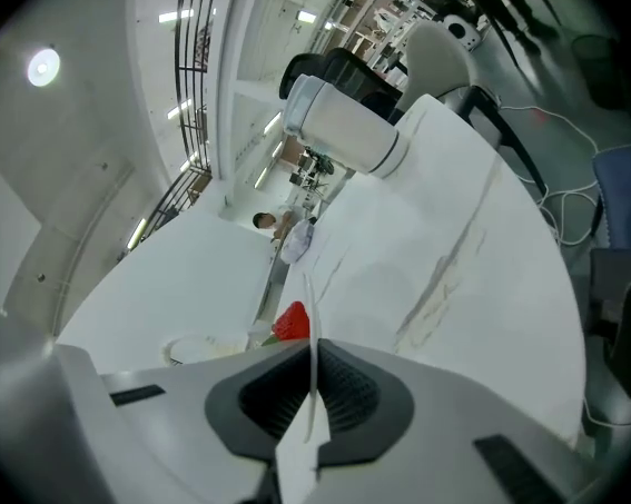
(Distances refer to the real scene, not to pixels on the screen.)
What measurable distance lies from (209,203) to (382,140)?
4.643 metres

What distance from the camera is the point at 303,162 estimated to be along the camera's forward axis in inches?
246.48

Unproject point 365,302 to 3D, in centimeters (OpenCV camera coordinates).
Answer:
(6.0, 5.9, 18.9)

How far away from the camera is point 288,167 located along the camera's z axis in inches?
259.74

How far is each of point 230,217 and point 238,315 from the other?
153.93 inches

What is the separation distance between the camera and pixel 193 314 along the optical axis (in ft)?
5.108

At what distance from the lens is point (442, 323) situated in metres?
0.097

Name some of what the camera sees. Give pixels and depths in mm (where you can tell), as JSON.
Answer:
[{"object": "strawberry", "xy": [293, 324]}, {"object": "plate", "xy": [206, 349], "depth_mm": 1502}]

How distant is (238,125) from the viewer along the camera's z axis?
115.05 inches

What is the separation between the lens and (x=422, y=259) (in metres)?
0.137

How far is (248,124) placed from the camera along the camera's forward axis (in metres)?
3.518

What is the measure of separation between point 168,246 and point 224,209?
3520mm

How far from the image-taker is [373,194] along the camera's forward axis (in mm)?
272

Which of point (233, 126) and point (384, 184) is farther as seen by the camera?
point (233, 126)

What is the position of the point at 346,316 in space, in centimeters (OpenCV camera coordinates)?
(4.2, 8.6, 21.2)

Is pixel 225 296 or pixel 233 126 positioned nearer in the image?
pixel 225 296

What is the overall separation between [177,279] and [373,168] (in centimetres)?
221.8

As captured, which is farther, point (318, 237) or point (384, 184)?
point (318, 237)
